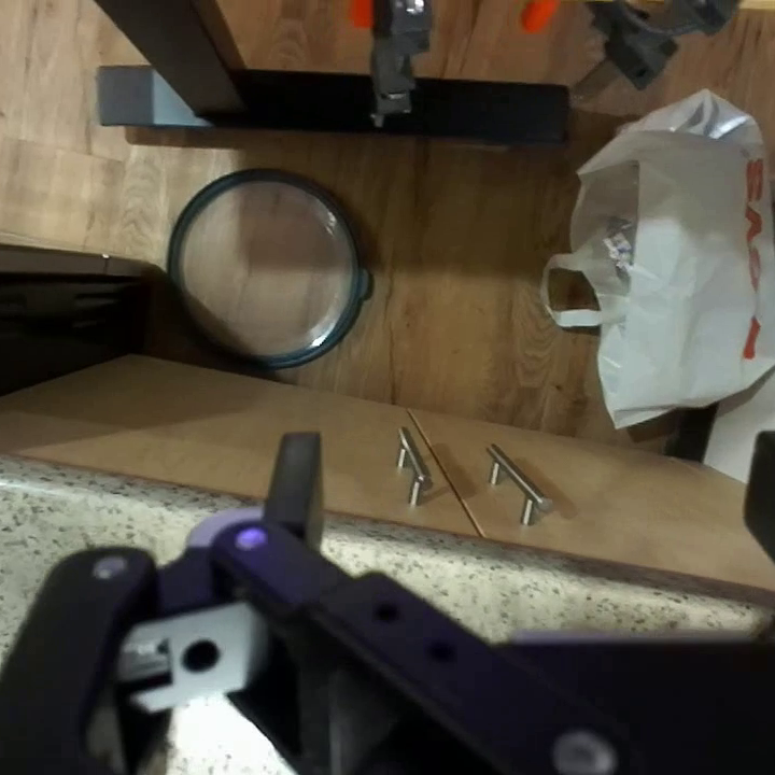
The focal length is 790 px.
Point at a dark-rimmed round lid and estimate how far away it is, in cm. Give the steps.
Pixel: (267, 269)
Opposite edges: (213, 182), (326, 351)
Apparent span = sqrt((326 - 213)^2 + (351 - 182)^2) = 203 px
Real span: about 31.9 cm
Depth = focal length * real span / apparent span = 790 * 31.9 / 203 = 124.1 cm
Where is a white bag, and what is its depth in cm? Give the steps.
Pixel: (694, 269)
Opposite edges: (626, 126), (703, 406)
Apparent span = sqrt((703 - 626)^2 + (406 - 126)^2) = 290 px
Real span: about 39.1 cm
Depth = focal length * real span / apparent span = 790 * 39.1 / 290 = 106.5 cm
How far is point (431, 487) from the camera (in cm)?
65.6
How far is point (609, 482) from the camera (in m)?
0.909
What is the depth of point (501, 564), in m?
0.420
